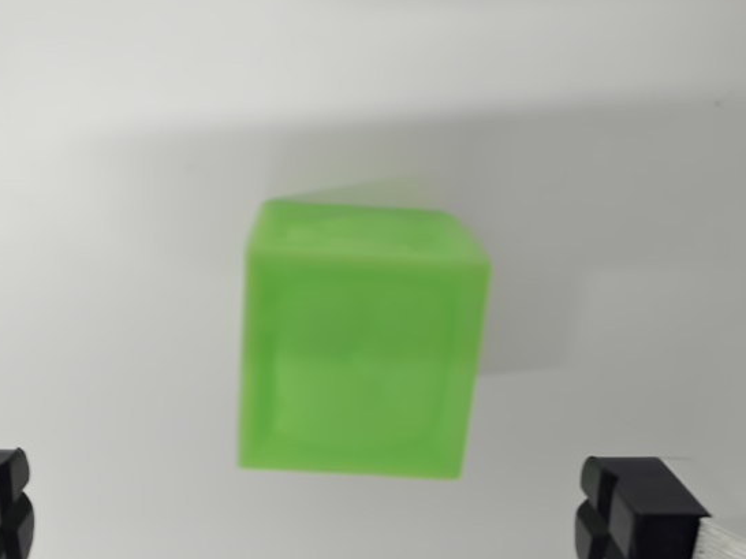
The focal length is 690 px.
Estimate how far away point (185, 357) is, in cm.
21.0
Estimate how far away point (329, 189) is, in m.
0.20
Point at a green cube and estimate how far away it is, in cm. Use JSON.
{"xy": [365, 297], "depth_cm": 14.8}
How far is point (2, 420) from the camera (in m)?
0.22
